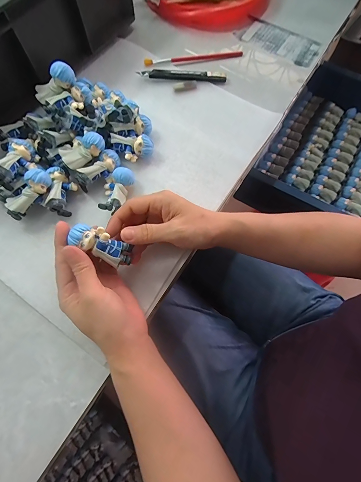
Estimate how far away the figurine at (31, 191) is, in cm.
31.3
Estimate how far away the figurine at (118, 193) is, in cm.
33.2
